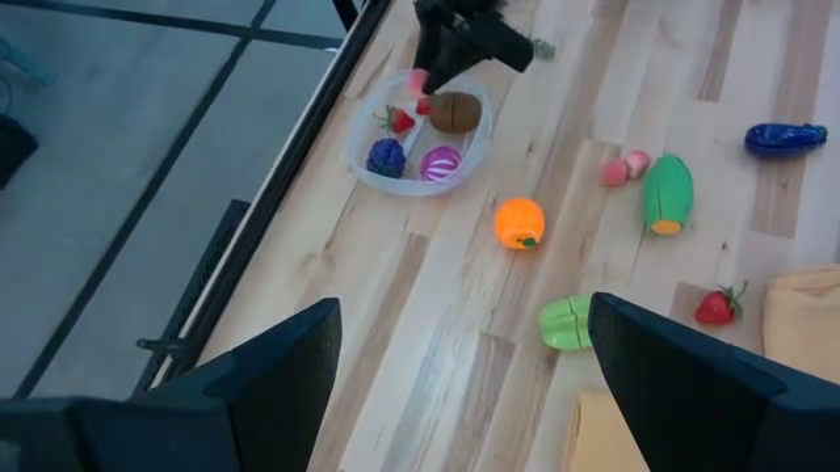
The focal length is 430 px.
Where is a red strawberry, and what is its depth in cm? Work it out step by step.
Pixel: (718, 312)
Edges: (718, 291), (725, 324)
Apparent span = √((725 − 718)² + (324 − 291)²) = 34 px
True span ≈ 3.1 cm
Depth = focal length × true span ÷ apparent span = 430 × 3.1 ÷ 34 = 39.2 cm
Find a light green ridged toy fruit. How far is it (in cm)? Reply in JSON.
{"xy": [670, 185], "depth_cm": 42.5}
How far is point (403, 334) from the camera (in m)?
0.477
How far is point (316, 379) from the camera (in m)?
0.088
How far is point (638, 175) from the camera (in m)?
0.470
